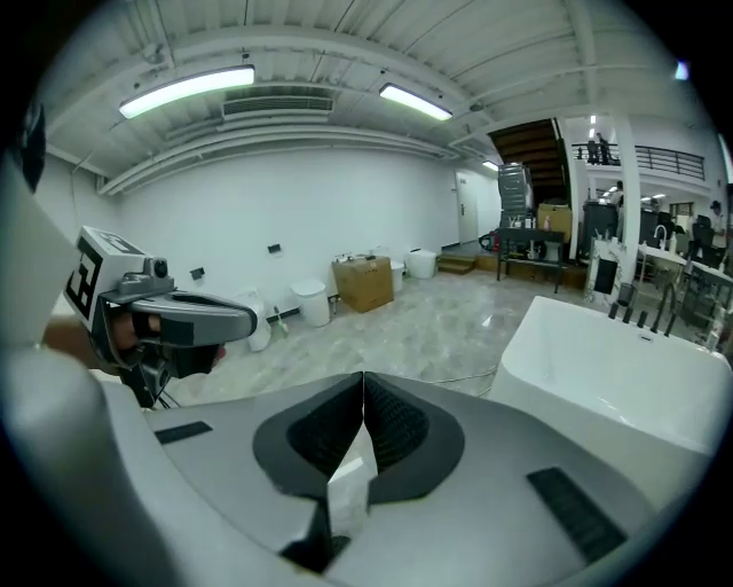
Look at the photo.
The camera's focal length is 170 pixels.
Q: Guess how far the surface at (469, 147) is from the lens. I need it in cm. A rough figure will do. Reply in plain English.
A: The surface at (469, 147) sits 278 centimetres from the camera.
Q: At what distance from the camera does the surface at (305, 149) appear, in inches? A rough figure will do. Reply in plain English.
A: In this image, the depth of the surface at (305, 149) is roughly 83 inches.
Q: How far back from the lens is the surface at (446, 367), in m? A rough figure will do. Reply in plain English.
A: In camera coordinates, the surface at (446, 367) has a depth of 1.22 metres.
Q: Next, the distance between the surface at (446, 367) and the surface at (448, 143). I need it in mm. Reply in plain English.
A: As the crow flies, the surface at (446, 367) to the surface at (448, 143) is 4093 millimetres.
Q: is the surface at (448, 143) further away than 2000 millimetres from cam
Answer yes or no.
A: yes
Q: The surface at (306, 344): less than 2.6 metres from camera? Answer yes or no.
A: yes
